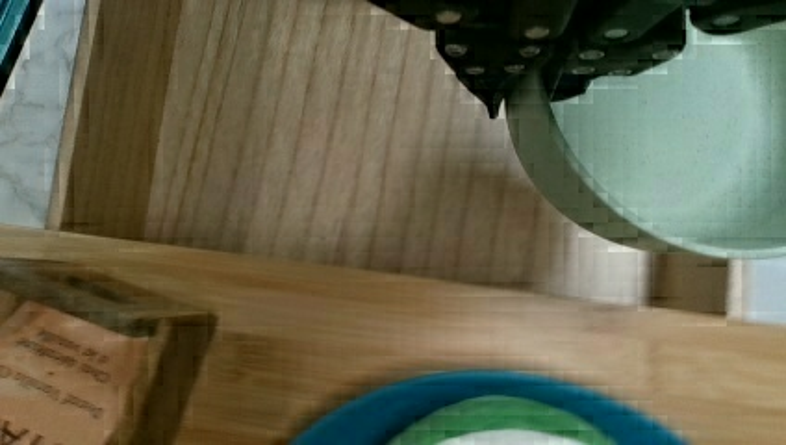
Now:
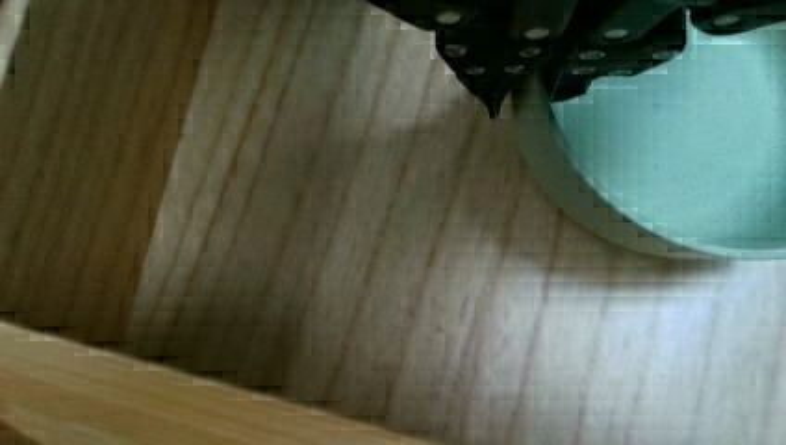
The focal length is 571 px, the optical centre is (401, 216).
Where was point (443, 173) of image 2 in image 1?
[319, 150]
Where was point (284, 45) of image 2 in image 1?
[217, 79]
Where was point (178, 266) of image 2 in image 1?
[167, 217]
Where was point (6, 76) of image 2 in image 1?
[77, 122]
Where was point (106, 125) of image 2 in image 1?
[121, 139]
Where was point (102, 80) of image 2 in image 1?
[117, 115]
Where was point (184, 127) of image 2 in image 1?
[160, 134]
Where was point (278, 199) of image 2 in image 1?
[223, 173]
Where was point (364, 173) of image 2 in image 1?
[272, 154]
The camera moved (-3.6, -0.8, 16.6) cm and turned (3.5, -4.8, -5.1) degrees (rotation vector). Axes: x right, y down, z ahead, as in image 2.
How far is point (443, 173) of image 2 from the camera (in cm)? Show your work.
Match in image 1: (319, 150)
Lens distortion: small
With the camera's turn undone = (319, 150) rotated by (-3.5, 4.8, 5.1) degrees = (372, 181)
Shift in x = 372 - 443 = -71 px
Pixels from centre = 372 - 401 = -29 px
Depth = (focal length * move right - pixels from centre * move ahead) / shift = (571 * (-3.6) - (-29) * 16.6) / (-71) = (-2055.6 - (-481.4)) / (-71) = -1574.2 / (-71) = 22.2 cm
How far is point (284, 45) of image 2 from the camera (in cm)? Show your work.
Match in image 1: (217, 79)
Lens distortion: small
With the camera's turn undone = (217, 79) rotated by (-3.5, 4.8, 5.1) degrees = (281, 105)
Shift in y = 105 - 45 = 60 px
Pixels from centre = 105 - 216 = -111 px
Depth = (focal length * move down - pixels from centre * move ahead) / shift = (571 * (-0.8) - (-111) * 16.6) / 60 = (-456.8 - (-1842.6)) / 60 = 1385.8 / 60 = 23.1 cm
